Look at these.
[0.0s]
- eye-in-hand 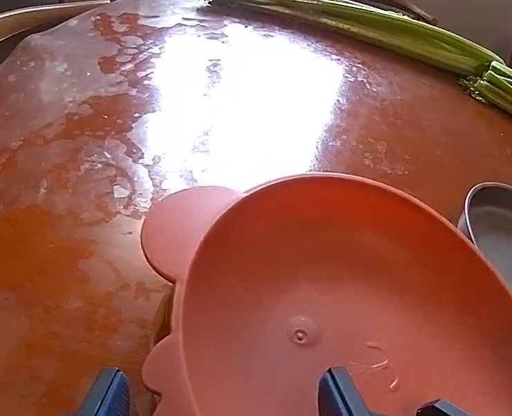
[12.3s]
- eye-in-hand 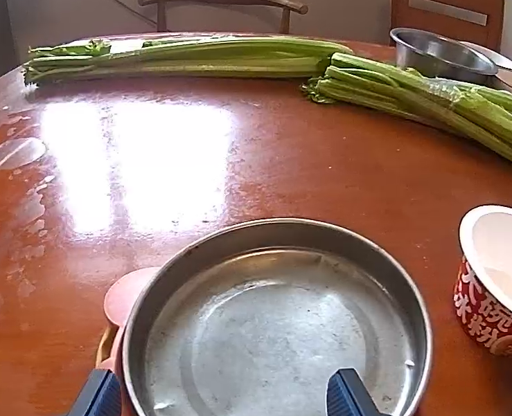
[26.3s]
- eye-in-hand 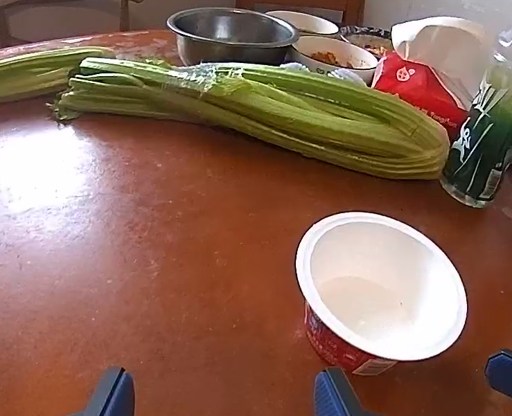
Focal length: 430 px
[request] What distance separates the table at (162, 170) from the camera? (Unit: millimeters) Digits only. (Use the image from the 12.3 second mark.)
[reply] 348
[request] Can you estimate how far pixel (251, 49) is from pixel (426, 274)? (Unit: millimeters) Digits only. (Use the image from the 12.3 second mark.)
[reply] 348
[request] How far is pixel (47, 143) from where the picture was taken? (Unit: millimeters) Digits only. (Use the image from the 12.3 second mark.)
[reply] 374
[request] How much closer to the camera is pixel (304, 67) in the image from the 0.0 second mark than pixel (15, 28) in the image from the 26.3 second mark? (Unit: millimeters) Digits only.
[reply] 671
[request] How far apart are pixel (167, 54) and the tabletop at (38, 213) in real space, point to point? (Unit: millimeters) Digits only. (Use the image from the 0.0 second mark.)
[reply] 217
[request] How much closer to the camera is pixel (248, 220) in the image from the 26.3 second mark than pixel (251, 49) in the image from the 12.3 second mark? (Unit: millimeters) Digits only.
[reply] 168
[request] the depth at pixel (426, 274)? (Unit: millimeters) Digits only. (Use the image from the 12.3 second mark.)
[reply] 283
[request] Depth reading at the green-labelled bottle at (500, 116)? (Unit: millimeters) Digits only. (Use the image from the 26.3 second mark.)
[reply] 339
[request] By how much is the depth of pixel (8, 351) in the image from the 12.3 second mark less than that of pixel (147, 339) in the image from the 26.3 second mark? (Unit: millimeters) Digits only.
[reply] 37
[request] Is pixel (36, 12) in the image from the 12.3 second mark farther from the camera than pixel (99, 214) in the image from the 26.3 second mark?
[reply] Yes
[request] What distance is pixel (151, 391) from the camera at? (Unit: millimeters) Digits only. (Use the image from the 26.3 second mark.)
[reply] 215
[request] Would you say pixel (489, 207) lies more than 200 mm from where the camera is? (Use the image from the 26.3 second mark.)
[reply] Yes
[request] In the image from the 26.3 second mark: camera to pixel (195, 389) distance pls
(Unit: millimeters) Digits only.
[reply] 221
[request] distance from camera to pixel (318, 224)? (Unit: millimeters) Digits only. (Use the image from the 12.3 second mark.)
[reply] 221
